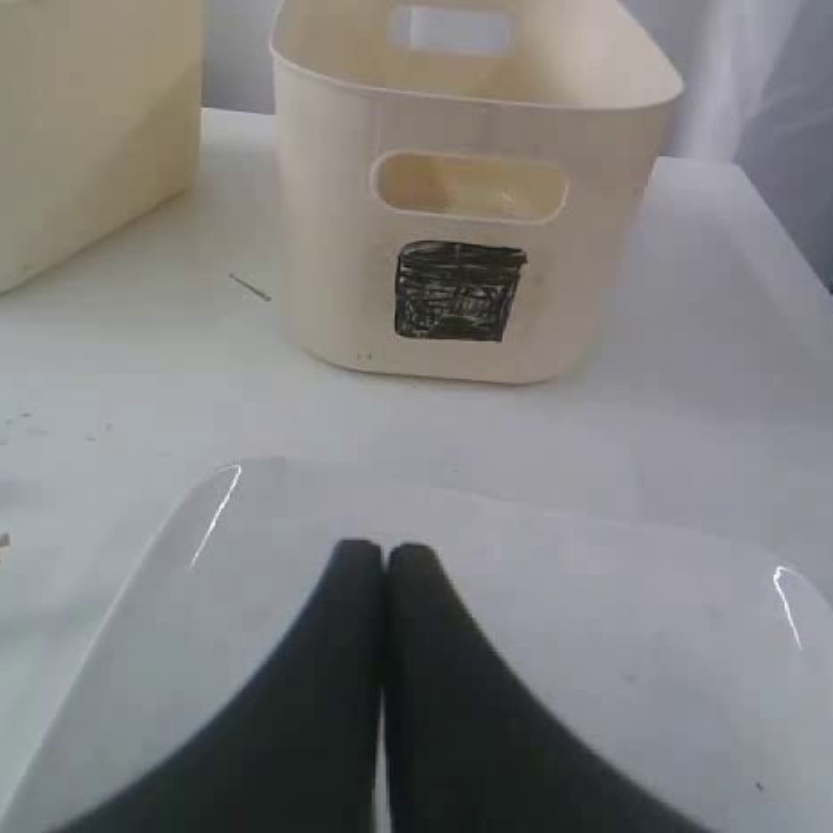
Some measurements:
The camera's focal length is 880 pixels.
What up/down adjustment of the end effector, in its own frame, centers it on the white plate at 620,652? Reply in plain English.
The up/down move of the end effector in its own frame that lines it up with the white plate at 620,652 is 136 millimetres down.
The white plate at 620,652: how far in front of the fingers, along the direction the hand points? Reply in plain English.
Counting only the direction the gripper points, the white plate at 620,652 is ahead of the jaw tips by 162 millimetres.
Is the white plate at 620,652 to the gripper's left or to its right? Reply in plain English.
In the photo, the white plate at 620,652 is found to the right of the gripper.
